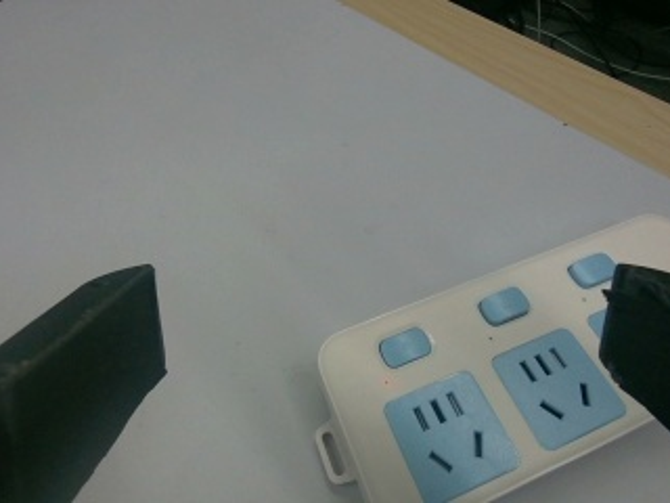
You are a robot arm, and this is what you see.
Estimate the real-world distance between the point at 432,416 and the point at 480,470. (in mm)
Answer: 21mm
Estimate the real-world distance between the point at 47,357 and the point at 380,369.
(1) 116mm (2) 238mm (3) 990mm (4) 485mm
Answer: (1) 116mm
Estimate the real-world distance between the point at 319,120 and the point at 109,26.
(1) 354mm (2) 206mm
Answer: (2) 206mm
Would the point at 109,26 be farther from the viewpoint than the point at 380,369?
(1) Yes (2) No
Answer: (1) Yes
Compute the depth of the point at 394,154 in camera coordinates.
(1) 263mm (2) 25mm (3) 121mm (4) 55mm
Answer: (1) 263mm
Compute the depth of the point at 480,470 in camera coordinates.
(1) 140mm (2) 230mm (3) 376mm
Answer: (1) 140mm
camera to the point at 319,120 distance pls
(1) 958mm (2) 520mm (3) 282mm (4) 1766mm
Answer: (3) 282mm
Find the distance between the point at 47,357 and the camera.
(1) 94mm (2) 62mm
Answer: (2) 62mm
